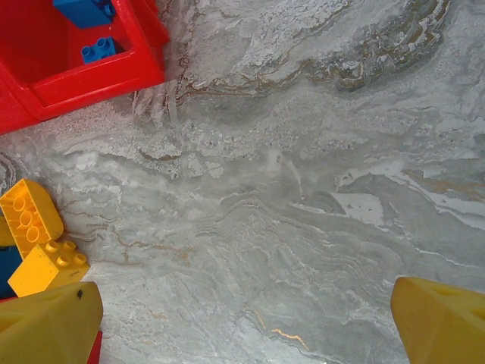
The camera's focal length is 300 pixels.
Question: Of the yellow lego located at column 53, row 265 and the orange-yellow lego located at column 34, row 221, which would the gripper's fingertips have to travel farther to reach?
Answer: The orange-yellow lego

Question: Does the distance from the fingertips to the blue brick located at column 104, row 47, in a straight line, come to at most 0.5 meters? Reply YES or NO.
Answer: YES

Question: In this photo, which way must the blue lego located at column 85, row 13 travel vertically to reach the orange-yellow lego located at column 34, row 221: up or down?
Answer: Down

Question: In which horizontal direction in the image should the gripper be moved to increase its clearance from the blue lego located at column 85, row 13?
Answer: Right

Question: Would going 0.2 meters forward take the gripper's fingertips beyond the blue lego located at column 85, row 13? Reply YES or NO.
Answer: NO

